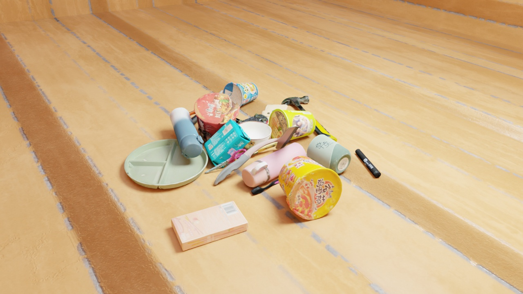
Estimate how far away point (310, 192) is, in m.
0.870
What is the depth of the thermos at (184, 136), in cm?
111.7
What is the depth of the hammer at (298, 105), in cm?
132.0
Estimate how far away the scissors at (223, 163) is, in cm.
105.0
